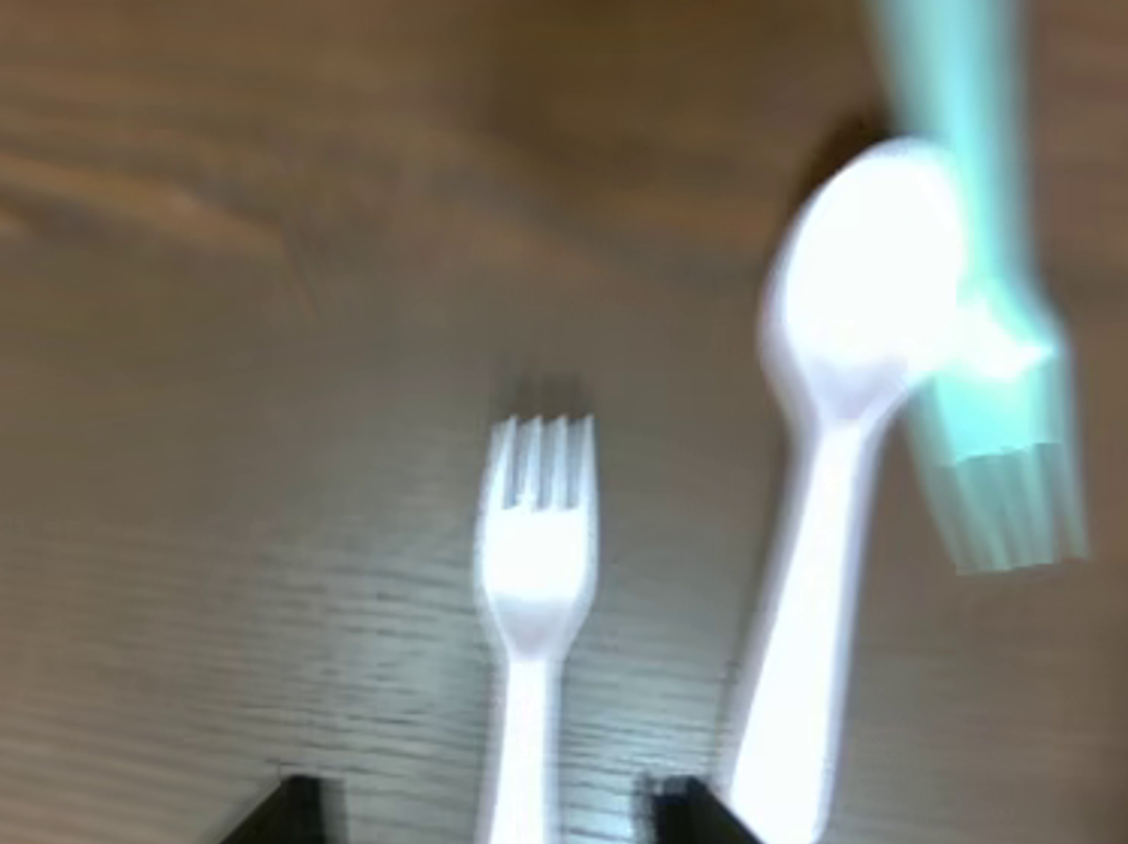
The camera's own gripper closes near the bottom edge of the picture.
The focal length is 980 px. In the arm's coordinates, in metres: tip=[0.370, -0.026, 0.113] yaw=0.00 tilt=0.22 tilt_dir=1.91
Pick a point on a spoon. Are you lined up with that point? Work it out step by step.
Spoon: pixel (873, 257)
Spot straight below the gripper: (519, 487)
Error right in the picture ≈ 0.071 m
Error up in the picture ≈ 0.051 m
Picture right, in the arm's axes = (cos(yaw), sin(yaw)) = (cos(0.00), sin(0.00)) = (1.000, 0.000)
Picture up, in the arm's axes = (-sin(yaw), cos(yaw)) = (0.000, 1.000)
Move = error right · picture right + error up · picture up = 0.071 · (1.000, 0.000) + 0.051 · (0.000, 1.000) = (0.071, 0.051) m
Target = tip + move = (0.370, -0.026) + (0.071, 0.051) = (0.441, 0.025) m
Distance to move = √(0.071² + 0.051²) = 0.087 m
Lined up (within 0.02 m)? 0.087 ≥ 0.02, so no
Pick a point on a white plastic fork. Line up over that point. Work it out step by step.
White plastic fork: pixel (538, 492)
Spot straight below the gripper: (519, 487)
Error right in the picture ≈ 0.005 m
Error up in the picture ≈ -0.001 m
Picture right, in the arm's axes = (cos(yaw), sin(yaw)) = (cos(0.00), sin(0.00)) = (1.000, 0.000)
Picture up, in the arm's axes = (-sin(yaw), cos(yaw)) = (0.000, 1.000)
Move = error right · picture right + error up · picture up = 0.005 · (1.000, 0.000) + (-0.001) · (0.000, 1.000) = (0.005, -0.001) m
Target = tip + move = (0.370, -0.026) + (0.005, -0.001) = (0.375, -0.027) m
Distance to move = √(0.005² + (-0.001)²) = 0.005 m
Lined up before moving (within 0.02 m)? 0.005 < 0.02, so yes
